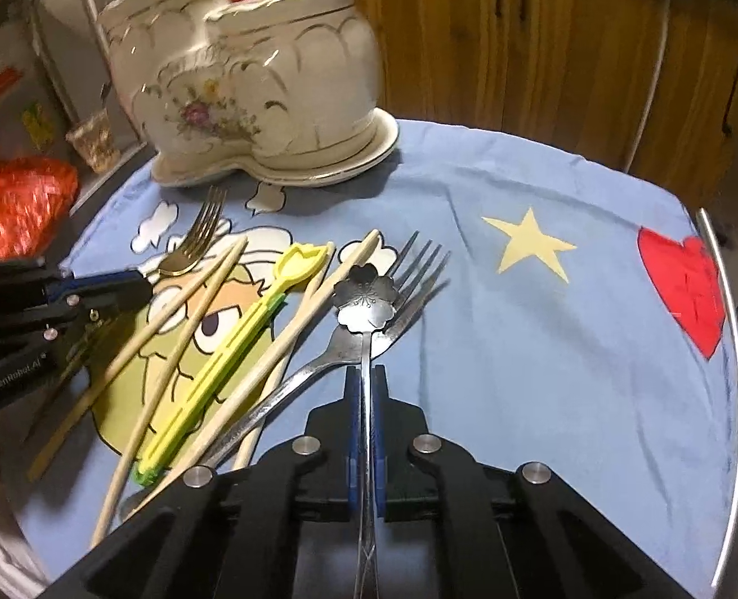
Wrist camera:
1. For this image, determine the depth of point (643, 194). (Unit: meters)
0.176 meters
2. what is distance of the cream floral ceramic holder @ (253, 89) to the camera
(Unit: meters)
0.134 meters
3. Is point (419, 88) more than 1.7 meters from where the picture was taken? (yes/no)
No
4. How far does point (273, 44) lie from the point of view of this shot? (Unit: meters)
0.119 meters
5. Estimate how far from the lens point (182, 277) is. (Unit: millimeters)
175 millimeters
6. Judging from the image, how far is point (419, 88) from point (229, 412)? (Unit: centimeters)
104.8 centimeters
